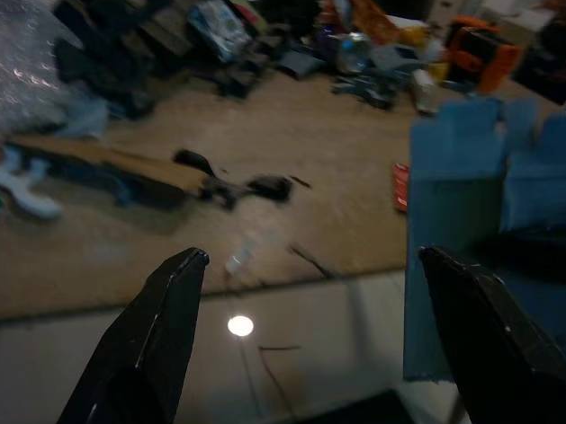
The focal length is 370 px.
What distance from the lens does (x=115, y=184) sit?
0.29 meters

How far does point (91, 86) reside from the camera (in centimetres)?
34.5

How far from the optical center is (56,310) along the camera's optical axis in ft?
0.71

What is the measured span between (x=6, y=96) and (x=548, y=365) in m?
0.38

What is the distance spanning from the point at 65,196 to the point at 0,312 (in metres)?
0.10

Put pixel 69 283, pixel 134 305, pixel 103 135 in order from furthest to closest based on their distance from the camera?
pixel 103 135 → pixel 69 283 → pixel 134 305

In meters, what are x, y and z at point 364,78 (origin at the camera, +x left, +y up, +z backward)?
(-0.119, 0.194, -0.529)

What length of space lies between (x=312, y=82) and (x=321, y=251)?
1.007 feet

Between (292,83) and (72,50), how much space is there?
26.3 cm

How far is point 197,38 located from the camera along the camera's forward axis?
446 millimetres

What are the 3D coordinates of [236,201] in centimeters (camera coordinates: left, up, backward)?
(3.9, 0.9, -30.5)

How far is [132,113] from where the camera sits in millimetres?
370

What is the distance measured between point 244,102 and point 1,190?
0.26 m

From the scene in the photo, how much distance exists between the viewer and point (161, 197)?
0.958ft

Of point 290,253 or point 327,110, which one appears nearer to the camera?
point 290,253

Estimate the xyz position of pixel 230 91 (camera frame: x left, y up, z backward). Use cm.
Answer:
(6.4, 14.8, -45.0)

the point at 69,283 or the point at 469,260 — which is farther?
the point at 69,283

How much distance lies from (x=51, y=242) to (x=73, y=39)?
0.20 metres

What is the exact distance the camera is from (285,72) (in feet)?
1.68

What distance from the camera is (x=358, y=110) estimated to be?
1.541 ft

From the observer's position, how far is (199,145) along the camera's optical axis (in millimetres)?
360

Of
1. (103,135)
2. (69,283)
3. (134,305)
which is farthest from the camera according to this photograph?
(103,135)

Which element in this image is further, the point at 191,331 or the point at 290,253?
the point at 290,253
